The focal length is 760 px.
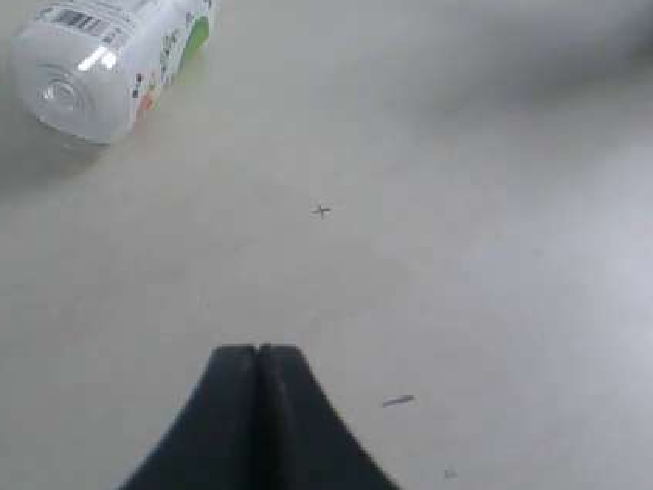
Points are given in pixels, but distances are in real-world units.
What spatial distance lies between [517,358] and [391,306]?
5.5 centimetres

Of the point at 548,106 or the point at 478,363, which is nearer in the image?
the point at 478,363

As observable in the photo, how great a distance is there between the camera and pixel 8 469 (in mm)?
265

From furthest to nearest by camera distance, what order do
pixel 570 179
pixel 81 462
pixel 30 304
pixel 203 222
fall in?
1. pixel 570 179
2. pixel 203 222
3. pixel 30 304
4. pixel 81 462

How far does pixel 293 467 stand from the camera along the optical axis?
0.273 ft

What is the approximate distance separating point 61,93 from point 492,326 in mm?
225

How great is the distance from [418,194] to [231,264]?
0.351ft

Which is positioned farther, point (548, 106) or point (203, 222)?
point (548, 106)

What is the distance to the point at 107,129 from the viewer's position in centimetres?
36.5

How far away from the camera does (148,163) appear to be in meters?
0.380

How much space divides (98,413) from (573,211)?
0.825 feet

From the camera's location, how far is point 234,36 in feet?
1.543

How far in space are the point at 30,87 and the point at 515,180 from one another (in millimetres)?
251

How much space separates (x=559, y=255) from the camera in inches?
14.82

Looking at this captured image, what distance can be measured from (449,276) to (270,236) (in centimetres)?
8.4

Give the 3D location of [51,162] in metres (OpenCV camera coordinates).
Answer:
(-0.138, -0.041, 0.372)

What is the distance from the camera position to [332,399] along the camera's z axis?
0.303m

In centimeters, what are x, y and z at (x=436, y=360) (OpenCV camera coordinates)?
(4.5, 4.7, 32.4)

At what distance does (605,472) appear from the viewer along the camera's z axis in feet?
0.989

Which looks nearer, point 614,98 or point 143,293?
point 143,293

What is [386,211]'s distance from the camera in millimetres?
380

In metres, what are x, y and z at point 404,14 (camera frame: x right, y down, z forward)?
(0.052, -0.155, 0.514)

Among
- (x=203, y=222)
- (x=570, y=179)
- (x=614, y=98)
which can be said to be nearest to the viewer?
(x=203, y=222)
